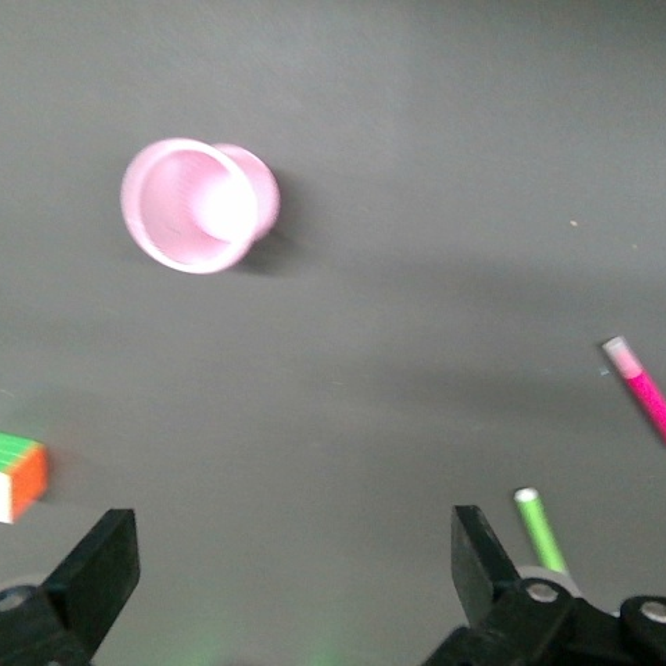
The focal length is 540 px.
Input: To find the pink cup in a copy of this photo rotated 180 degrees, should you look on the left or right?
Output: Right.
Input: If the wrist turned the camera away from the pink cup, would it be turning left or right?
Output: Right.
